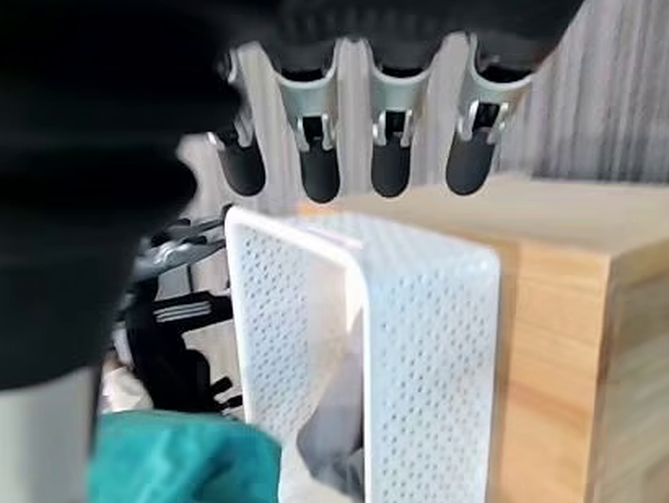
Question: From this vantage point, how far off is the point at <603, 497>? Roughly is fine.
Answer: ~35 centimeters

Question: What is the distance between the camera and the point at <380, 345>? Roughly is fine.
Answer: ~30 centimeters

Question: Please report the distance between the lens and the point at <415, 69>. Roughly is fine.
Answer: ~14 centimeters

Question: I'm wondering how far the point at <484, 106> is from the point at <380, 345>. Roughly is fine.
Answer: ~19 centimeters

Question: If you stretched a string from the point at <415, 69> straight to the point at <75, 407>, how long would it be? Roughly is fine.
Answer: ~11 centimeters

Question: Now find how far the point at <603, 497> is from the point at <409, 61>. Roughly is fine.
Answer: ~36 centimeters

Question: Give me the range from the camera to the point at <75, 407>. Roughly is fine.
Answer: ~7 centimeters

